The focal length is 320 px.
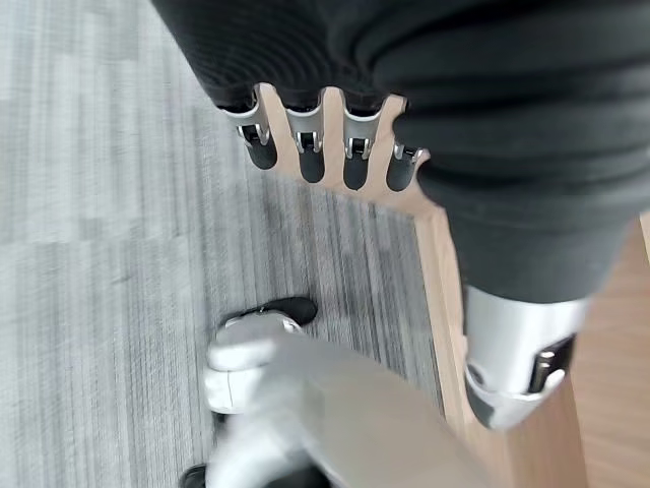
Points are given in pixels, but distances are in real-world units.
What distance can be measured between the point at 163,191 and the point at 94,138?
0.144m

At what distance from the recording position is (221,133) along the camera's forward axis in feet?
2.148

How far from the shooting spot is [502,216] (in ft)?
0.177

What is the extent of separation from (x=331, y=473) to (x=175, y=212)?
0.579 metres

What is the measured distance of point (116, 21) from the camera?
61.6 centimetres

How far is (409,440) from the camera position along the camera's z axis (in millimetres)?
154

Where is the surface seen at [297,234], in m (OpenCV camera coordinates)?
(-0.078, -0.057, 0.678)

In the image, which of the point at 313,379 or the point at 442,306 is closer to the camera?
the point at 313,379

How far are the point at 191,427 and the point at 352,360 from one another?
49.3cm

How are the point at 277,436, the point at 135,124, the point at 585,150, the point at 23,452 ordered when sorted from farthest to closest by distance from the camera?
the point at 135,124
the point at 23,452
the point at 277,436
the point at 585,150

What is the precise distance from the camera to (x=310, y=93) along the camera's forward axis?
0.105 metres

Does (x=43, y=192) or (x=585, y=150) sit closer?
(x=585, y=150)

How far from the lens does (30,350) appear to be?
0.503 meters

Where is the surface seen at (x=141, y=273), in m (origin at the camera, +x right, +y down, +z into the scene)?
(-0.344, 0.024, 0.571)

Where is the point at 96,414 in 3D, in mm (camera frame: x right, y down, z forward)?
(-387, 252, 520)

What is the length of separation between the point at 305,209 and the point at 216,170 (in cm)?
19.4

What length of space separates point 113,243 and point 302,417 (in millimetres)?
545

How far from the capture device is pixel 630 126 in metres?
0.043

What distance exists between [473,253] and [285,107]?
10.5 centimetres

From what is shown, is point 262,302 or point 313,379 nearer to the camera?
point 313,379

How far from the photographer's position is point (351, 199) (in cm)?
73.2

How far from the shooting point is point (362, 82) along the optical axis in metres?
0.072

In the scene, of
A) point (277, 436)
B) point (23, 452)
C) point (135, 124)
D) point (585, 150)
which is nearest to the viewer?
point (585, 150)
